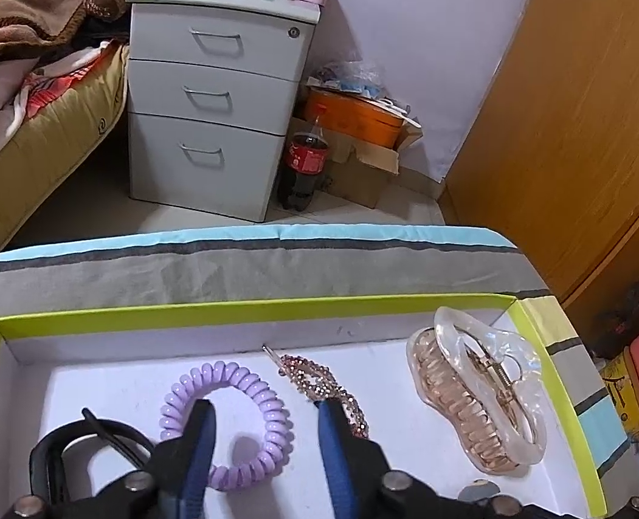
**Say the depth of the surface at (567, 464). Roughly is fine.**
16 centimeters.

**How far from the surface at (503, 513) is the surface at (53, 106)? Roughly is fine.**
79 centimeters.

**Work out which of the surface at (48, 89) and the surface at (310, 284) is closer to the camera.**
The surface at (310, 284).

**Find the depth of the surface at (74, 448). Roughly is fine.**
11 centimeters.

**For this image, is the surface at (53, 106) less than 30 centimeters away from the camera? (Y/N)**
N.

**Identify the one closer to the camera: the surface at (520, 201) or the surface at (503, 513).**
The surface at (503, 513).

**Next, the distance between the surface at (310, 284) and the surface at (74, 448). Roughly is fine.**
15 centimeters.

